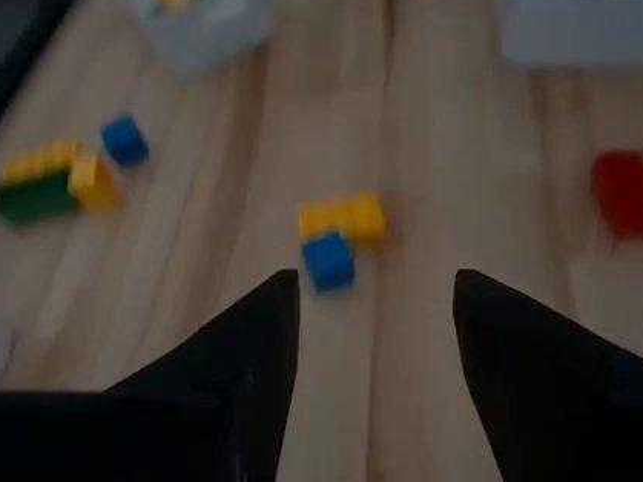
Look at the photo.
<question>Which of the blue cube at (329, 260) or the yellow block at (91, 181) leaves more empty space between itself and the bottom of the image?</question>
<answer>the yellow block</answer>
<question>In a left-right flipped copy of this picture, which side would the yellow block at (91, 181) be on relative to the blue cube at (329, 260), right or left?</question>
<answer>right</answer>
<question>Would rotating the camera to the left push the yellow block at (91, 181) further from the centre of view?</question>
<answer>no</answer>
